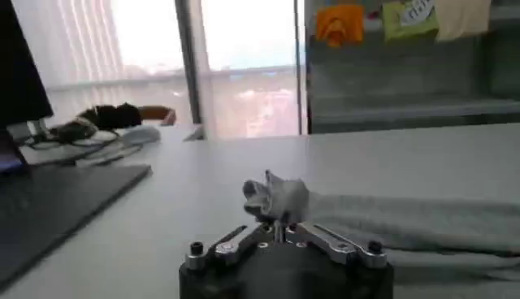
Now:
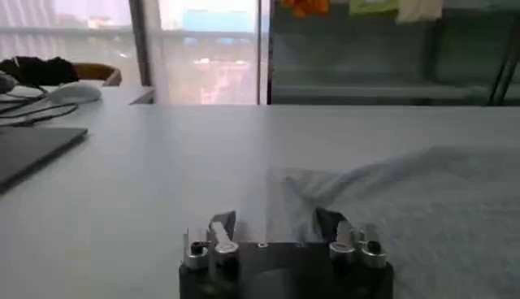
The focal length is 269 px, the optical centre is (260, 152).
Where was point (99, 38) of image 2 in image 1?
[157, 83]
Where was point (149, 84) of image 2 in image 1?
[200, 120]
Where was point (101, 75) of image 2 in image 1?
[159, 115]
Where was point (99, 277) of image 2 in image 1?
[164, 290]
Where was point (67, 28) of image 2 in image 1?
[132, 77]
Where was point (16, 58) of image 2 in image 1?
[96, 108]
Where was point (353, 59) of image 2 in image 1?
[396, 82]
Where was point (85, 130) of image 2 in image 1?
[148, 167]
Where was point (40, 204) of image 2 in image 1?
[118, 230]
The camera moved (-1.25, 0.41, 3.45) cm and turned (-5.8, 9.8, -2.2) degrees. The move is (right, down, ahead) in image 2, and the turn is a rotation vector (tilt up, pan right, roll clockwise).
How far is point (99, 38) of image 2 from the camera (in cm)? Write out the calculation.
Match in image 1: (157, 83)
Lens distortion: small
Without the rotation = (157, 83) rotated by (5.8, -9.8, 2.2) degrees = (99, 40)
Shift in y = 40 - 38 = 2 px, too small to triangulate
Depth by eye ~ 157.4 cm
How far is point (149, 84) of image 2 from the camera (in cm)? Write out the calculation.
Match in image 1: (200, 120)
Lens distortion: small
Without the rotation = (200, 120) rotated by (5.8, -9.8, 2.2) degrees = (150, 86)
Shift in y = 86 - 84 = 2 px, too small to triangulate
Depth by eye ~ 167.0 cm
